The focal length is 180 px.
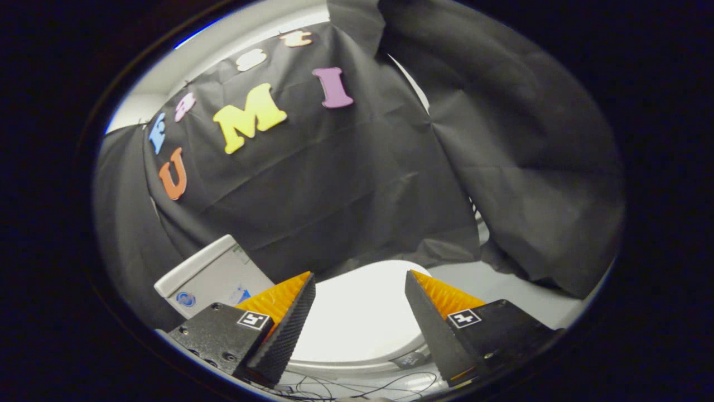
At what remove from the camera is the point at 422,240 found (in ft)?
3.254

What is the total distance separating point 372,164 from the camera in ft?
3.027

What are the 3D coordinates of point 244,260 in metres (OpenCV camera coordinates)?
(-0.387, 0.215, 0.465)

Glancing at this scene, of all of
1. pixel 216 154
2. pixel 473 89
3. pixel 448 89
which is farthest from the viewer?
pixel 216 154

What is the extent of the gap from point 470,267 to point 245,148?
139.6cm

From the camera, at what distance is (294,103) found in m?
0.758

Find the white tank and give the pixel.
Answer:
[209, 276]

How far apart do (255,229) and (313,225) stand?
35.8cm

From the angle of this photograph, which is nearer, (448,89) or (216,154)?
(448,89)

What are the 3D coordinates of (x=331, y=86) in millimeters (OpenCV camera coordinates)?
(-168, -721, 757)

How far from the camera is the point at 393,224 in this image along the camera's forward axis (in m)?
0.983

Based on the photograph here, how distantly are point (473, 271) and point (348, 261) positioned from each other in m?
0.724

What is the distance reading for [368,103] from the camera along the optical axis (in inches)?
31.95

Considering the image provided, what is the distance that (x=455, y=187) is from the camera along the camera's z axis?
84.6cm

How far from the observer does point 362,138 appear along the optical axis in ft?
2.897

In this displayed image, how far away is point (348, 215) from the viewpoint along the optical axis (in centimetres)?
97.2

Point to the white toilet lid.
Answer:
(360, 315)

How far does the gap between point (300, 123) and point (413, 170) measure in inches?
25.62

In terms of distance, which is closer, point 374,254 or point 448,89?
point 448,89
